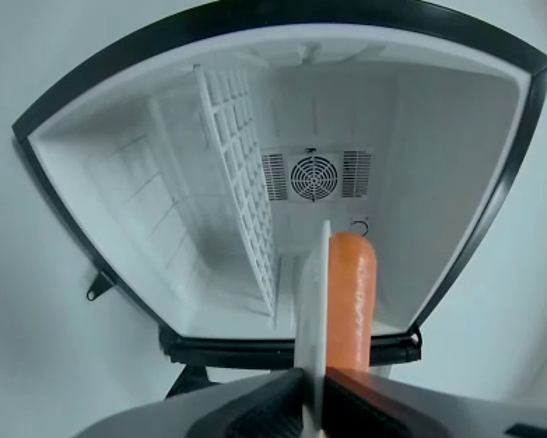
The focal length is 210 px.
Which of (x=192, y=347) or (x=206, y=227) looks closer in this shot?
(x=192, y=347)

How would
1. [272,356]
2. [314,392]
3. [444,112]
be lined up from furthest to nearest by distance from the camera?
[272,356]
[444,112]
[314,392]

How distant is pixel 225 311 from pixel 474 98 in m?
0.466

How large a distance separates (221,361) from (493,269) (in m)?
1.220

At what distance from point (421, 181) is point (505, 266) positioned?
1076 mm

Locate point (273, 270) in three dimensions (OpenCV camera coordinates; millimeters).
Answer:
(-1, 98, 395)

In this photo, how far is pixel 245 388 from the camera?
71 millimetres

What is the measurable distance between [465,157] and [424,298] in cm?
19.3

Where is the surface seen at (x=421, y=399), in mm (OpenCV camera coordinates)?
(52, 64, 46)

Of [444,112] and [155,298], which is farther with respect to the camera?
[155,298]

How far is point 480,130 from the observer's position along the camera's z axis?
0.430ft

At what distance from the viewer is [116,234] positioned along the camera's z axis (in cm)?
25.8

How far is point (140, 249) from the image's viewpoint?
0.297 m

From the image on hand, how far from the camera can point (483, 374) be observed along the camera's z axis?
2.510ft

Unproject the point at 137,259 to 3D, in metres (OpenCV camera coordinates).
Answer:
(-0.201, 0.052, 0.288)

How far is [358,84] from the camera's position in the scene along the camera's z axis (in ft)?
0.937

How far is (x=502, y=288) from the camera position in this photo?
26.69 inches

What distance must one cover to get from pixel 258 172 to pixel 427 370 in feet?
4.541

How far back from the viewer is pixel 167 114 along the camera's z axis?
34.9cm

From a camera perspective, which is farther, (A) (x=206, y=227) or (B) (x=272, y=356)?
(A) (x=206, y=227)

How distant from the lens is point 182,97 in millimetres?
336

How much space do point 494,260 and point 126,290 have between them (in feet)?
4.382

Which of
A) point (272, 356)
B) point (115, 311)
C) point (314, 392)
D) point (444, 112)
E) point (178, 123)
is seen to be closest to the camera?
point (314, 392)
